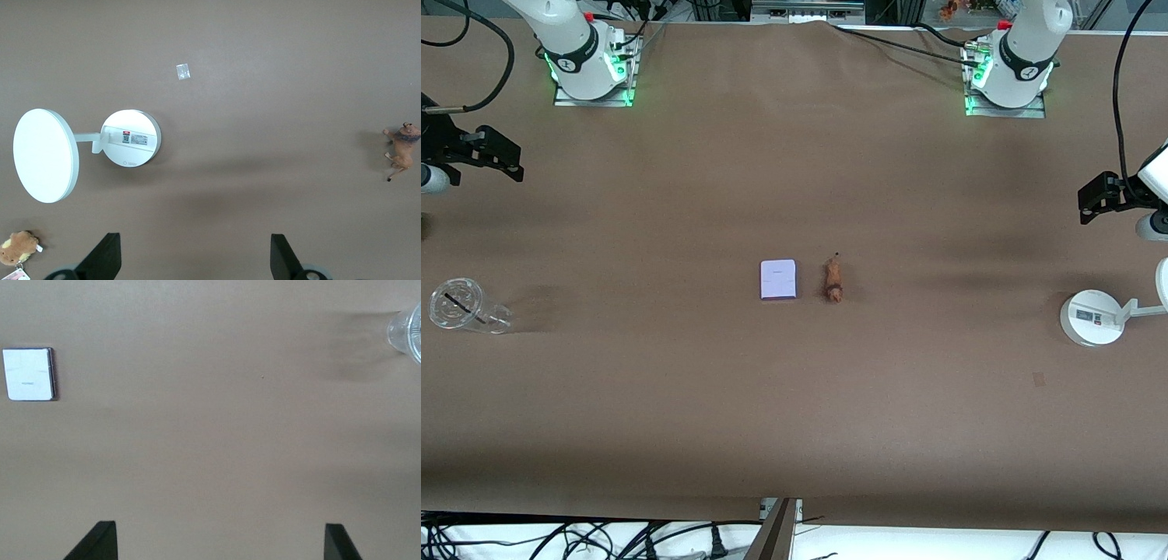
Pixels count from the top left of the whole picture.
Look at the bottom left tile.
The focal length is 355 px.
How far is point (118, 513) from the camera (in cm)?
62.4
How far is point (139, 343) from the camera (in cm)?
56.4
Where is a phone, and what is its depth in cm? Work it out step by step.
Location: (29, 373)
Edges: (27, 347), (31, 400)
Size in the image = √((31 - 27)² + (400 - 347)²) = 53 px
Physical size ≈ 8.6 cm
Distance from the camera = focal length × physical size / size in the image = 355 × 8.6 / 53 = 57.6 cm
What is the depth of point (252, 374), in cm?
56.0
